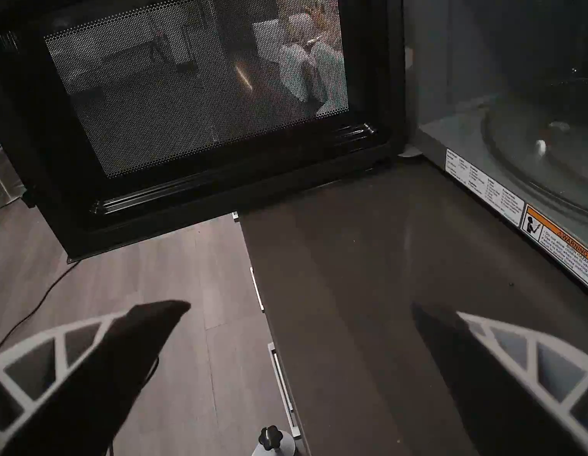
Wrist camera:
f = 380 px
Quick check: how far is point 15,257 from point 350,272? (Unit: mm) 2345 mm
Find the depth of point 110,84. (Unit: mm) 330 mm
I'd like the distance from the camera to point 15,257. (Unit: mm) 1998 mm
